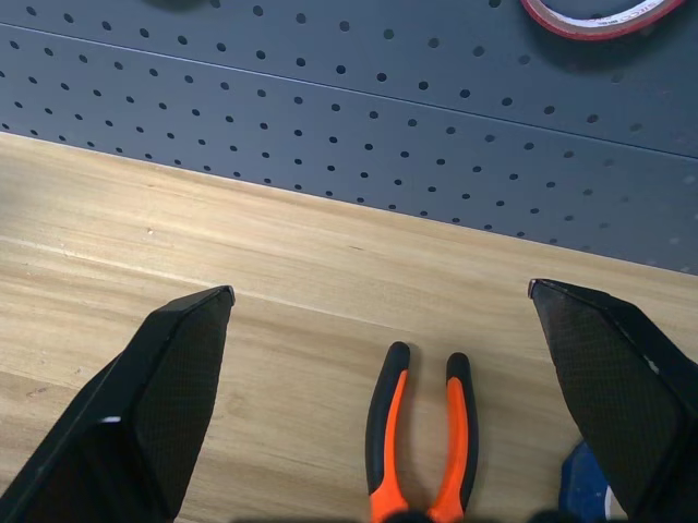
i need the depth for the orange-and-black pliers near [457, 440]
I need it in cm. It's about 20.9 centimetres away.
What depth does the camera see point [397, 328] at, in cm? It's about 25.6 centimetres away.
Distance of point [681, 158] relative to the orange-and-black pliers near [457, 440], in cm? ~20.4 centimetres
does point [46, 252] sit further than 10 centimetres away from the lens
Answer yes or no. yes
